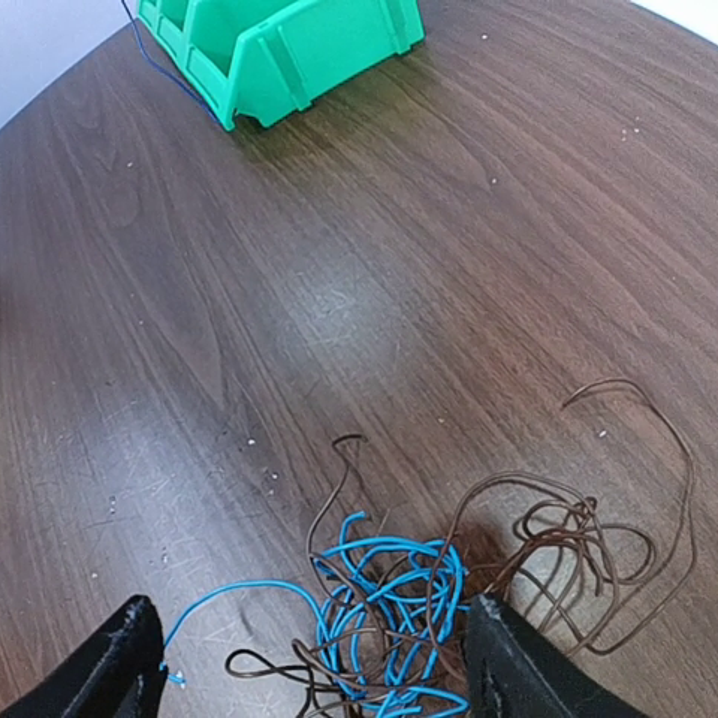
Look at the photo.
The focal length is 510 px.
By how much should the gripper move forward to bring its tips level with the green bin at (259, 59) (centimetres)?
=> Roughly 28.0 cm ahead of the tips.
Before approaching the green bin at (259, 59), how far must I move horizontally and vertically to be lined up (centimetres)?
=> Go 3.2 cm left and 14.7 cm up.
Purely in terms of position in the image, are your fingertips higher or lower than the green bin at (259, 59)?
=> The fingertips are lower in the image.
